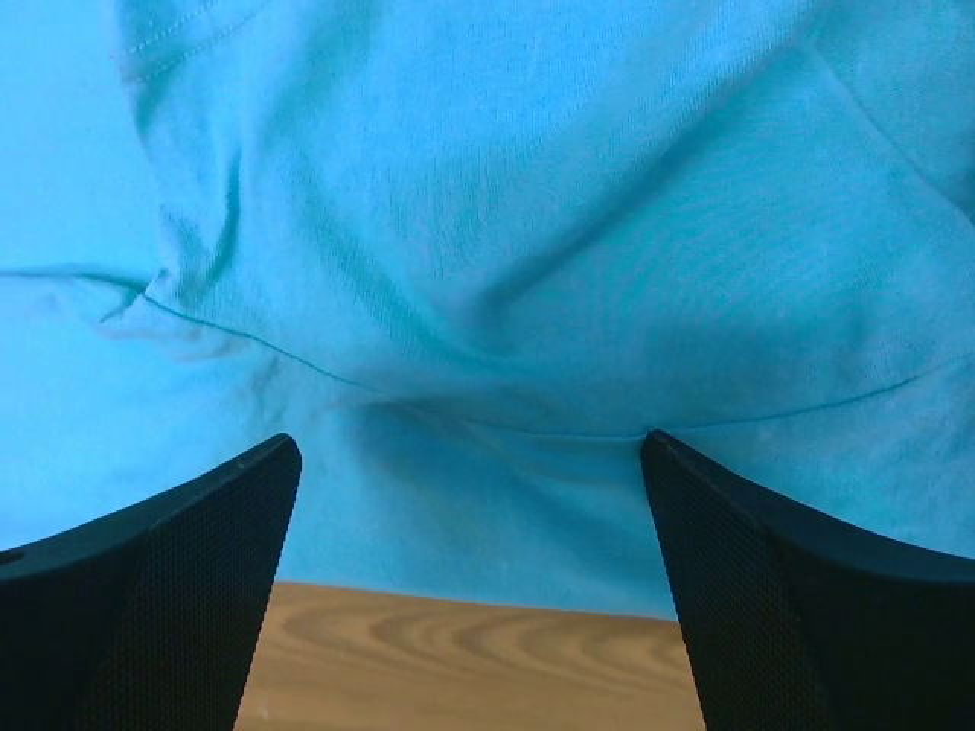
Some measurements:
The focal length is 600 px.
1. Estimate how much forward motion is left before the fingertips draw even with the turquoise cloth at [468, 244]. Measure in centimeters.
Looking down the gripper's axis, the fingertips are behind the turquoise cloth at [468, 244] by 3 cm.
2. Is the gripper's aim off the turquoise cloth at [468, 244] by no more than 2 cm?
no
